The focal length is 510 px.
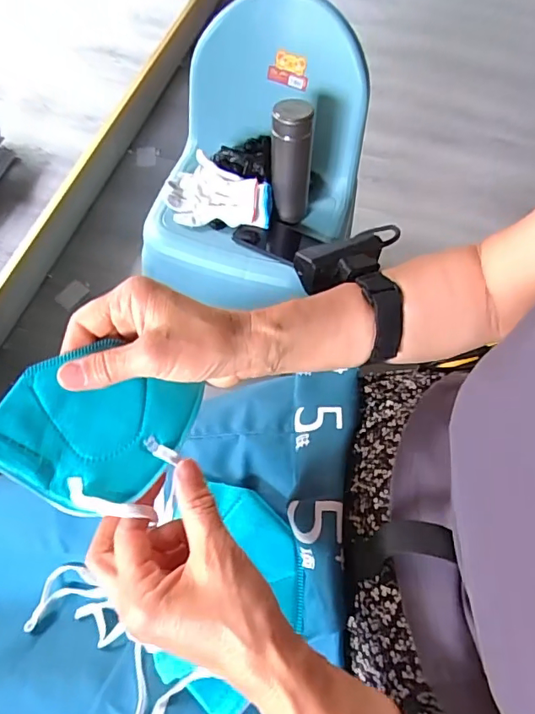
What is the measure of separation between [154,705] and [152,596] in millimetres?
157

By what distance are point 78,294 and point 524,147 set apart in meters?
1.302

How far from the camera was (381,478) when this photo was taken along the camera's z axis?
1.221ft

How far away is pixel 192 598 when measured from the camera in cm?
27.3

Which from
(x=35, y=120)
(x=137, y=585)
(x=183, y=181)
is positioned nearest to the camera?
(x=137, y=585)

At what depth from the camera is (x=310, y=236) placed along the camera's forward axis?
85.7cm

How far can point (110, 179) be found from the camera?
1.236 metres

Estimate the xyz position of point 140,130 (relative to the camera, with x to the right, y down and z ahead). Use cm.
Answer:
(-30.5, -54.4, 121.9)

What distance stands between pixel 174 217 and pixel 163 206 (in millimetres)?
30

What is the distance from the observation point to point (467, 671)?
11.83 inches

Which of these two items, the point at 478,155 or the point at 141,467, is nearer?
the point at 141,467

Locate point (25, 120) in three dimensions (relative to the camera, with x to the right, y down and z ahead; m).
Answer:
(-0.536, -0.524, 1.125)

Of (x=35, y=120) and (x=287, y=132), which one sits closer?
(x=287, y=132)

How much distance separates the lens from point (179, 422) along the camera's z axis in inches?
13.35

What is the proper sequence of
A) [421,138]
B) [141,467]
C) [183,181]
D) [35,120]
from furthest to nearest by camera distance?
1. [421,138]
2. [35,120]
3. [183,181]
4. [141,467]

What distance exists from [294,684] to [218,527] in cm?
8.8

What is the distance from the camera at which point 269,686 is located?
266mm

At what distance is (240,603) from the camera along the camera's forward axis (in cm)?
27.2

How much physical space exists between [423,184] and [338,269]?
110.2 cm

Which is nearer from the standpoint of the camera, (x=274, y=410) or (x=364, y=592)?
(x=364, y=592)

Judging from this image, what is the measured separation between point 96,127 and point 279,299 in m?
0.671

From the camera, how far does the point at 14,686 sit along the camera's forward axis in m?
0.383

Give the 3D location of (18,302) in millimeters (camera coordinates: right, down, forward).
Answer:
(-505, -111, 1032)
